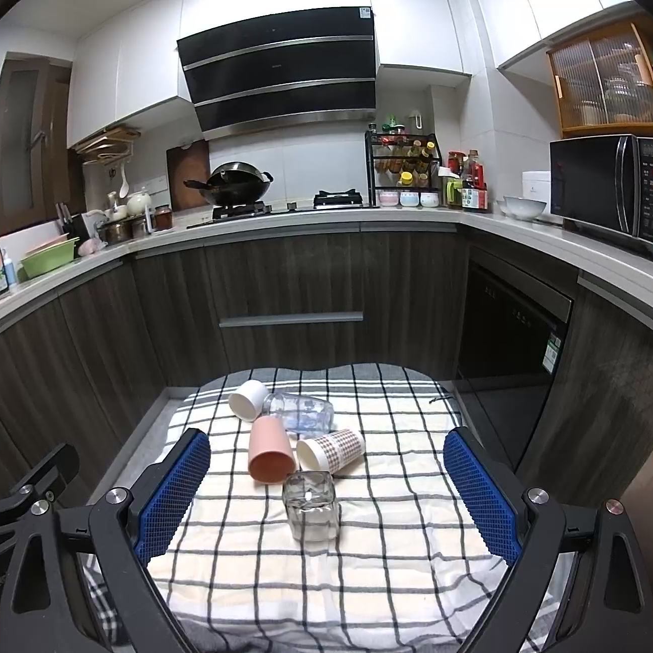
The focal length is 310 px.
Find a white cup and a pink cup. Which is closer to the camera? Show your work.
White cup: at (248, 400), depth ~ 56.2 cm
Pink cup: at (270, 451), depth ~ 42.3 cm
Compare the depths: 42.3 < 56.2
Closer to the camera: pink cup
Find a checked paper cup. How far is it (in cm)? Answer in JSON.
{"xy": [332, 450], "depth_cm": 44.0}
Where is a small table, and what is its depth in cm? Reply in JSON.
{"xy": [272, 374], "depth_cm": 74.0}
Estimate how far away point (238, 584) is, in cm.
29.1
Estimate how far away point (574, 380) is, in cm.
47.0
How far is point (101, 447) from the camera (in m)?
0.893
